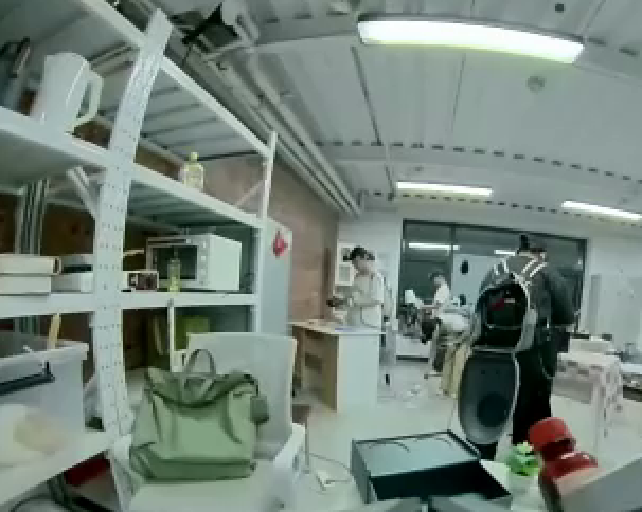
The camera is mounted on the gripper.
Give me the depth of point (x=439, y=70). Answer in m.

2.354m

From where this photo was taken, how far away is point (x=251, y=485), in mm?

858mm

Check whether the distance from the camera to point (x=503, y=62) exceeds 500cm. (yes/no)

No

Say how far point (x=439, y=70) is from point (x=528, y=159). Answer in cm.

175.1cm

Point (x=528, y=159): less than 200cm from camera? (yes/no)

No

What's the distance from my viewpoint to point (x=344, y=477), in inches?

60.5in

